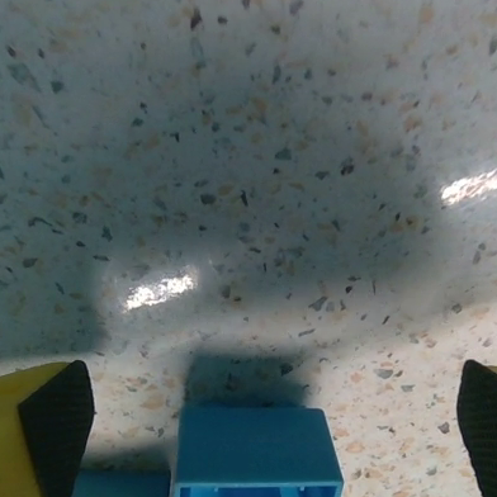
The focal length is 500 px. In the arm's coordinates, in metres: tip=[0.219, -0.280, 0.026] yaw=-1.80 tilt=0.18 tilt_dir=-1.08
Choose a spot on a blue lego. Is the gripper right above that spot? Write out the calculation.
Blue lego: at (258, 464)
Where the gripper would land: (266, 342)
Offset right in the picture ≈ -0.004 m
Offset up in the picture ≈ -0.013 m
Picture right, in the arm's axes = (cos(yaw), sin(yaw)) = (cos(-1.80), sin(-1.80)) = (-0.227, -0.974)
Picture up, in the arm's axes = (-sin(yaw), cos(yaw)) = (0.974, -0.227)
Move = offset right × picture right + offset up × picture up = -0.004 × (-0.227, -0.974) + (-0.013) × (0.974, -0.227) = (-0.012, 0.007) m
Goal = tip + move = (0.219, -0.280) + (-0.012, 0.007) = (0.207, -0.273) m
Length of the move = √((-0.012)² + 0.007²) = 0.014 m
Lined up (within 0.02 m)? 0.014 < 0.02, so yes
